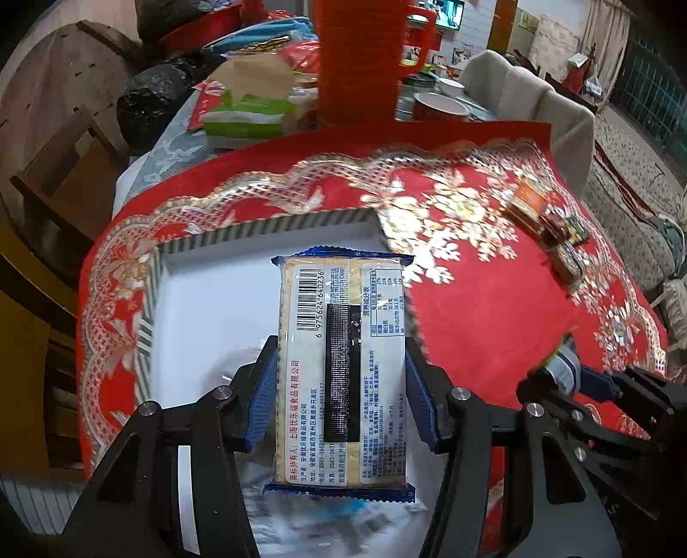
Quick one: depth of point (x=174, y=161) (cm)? About 36.5 centimeters
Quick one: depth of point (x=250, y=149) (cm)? About 30.4 centimeters
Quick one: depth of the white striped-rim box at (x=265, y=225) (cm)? About 23.6 centimeters
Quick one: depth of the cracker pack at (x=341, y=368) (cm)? About 10.5 centimeters
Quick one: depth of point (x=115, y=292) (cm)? About 23.1 centimeters
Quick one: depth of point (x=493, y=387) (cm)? About 19.7 centimeters
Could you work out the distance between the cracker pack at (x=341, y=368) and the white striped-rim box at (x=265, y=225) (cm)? About 17.3 centimeters
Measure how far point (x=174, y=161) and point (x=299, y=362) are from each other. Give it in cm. About 45.1 centimeters
